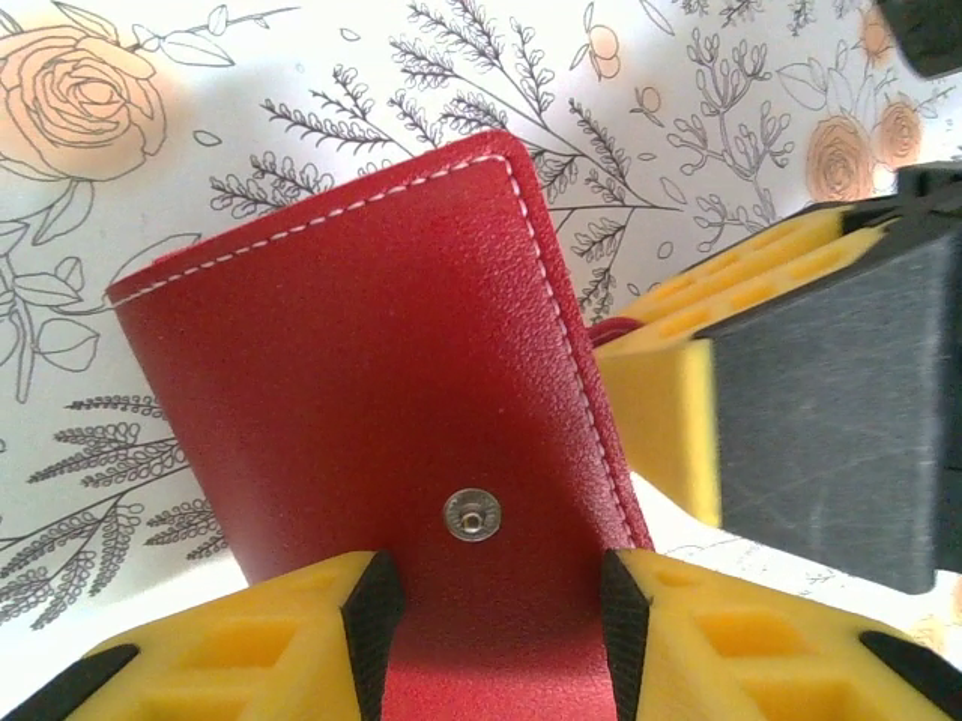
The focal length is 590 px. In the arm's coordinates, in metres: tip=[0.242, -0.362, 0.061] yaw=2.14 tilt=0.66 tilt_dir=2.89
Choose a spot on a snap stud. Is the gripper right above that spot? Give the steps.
Snap stud: pixel (472, 515)
Spot straight below the gripper: (497, 575)
Offset right in the image ~ -0.004 m
Offset up in the image ~ 0.011 m
Image right, in the arm's axes = (cos(yaw), sin(yaw)) = (cos(2.14), sin(2.14)) = (-0.539, 0.842)
Image up, in the arm's axes = (-sin(yaw), cos(yaw)) = (-0.842, -0.539)
Move = offset right * image right + offset up * image up = -0.004 * (-0.539, 0.842) + 0.011 * (-0.842, -0.539) = (-0.007, -0.009) m
Goal = tip + move = (0.242, -0.362) + (-0.007, -0.009) = (0.235, -0.371) m
Distance to move = sqrt((-0.007)**2 + (-0.009)**2) = 0.011 m
Lined up (within 0.02 m)? 0.011 < 0.02, so yes
